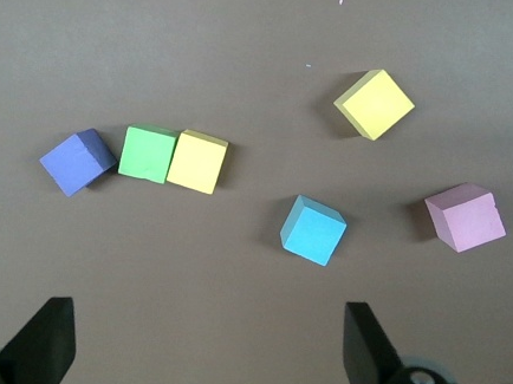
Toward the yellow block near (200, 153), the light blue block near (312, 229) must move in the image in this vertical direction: up.
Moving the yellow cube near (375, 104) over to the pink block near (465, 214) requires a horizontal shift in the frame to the right.
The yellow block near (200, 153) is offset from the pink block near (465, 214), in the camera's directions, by 12.9 inches to the left, 3.0 inches up and 0.0 inches back.
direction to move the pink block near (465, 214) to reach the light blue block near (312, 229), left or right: left
